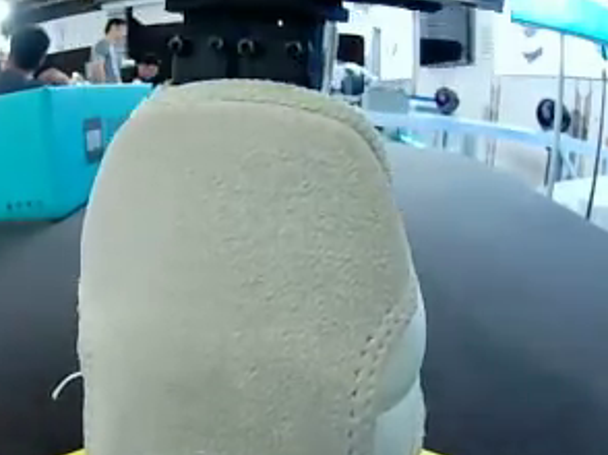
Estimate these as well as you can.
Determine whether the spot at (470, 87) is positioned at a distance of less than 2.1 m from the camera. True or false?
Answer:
false
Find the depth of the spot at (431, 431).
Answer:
0.156 m
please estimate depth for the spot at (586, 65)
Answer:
2.949 m
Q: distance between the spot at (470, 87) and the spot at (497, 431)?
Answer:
5.555 m
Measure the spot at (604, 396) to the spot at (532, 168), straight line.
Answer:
4.073 m
